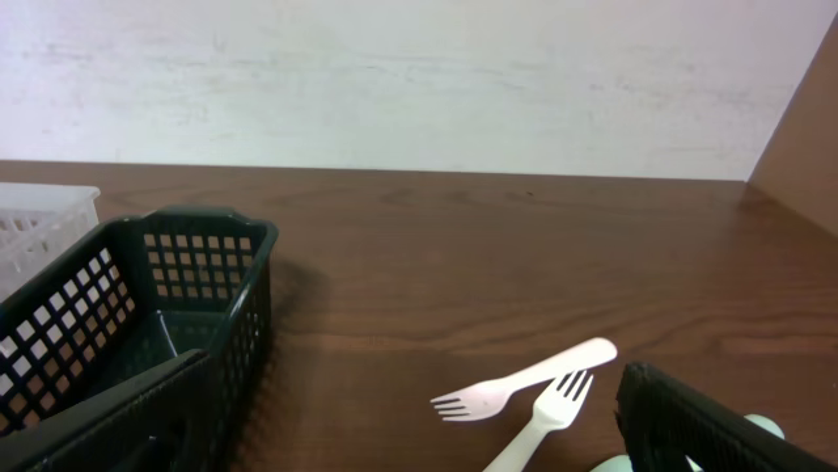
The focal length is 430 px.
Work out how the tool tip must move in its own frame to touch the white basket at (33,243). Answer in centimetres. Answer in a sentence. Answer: It's 25.4 cm to the left, 5.0 cm down and 17.8 cm forward in the gripper's frame.
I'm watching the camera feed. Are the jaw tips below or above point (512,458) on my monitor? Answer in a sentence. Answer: In the picture, the jaw tips are above point (512,458).
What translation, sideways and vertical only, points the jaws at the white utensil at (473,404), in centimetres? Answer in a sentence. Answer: Move 3.9 cm to the right and 15.4 cm down to align with the white utensil at (473,404).
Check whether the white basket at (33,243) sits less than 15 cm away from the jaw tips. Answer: no
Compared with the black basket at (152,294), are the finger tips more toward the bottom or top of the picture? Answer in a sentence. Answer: The finger tips are nearer the bottom of the picture than the black basket at (152,294).
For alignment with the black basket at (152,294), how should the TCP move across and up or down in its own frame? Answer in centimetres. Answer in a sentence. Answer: Move the gripper 21.0 cm to the left and 11.2 cm down.
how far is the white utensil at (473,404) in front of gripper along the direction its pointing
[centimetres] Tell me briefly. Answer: It's 14.3 cm.
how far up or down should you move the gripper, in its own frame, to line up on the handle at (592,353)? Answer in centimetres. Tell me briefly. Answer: You'd move 15.2 cm down.
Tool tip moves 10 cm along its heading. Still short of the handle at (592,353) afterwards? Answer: yes
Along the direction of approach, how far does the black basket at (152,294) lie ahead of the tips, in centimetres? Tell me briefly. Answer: Around 21.2 cm forward.
